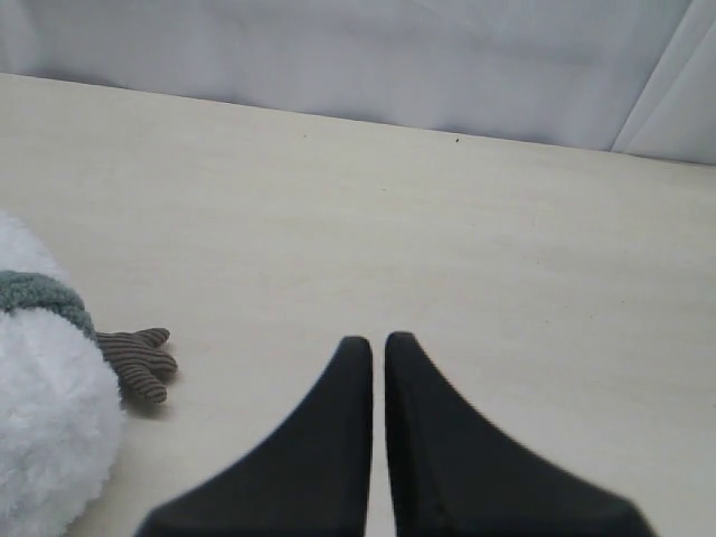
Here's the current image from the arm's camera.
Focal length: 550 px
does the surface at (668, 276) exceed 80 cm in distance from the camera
nope
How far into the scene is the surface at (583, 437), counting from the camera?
around 33.8 cm
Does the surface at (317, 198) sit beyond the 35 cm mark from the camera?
yep
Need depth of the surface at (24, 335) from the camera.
around 19.3 cm
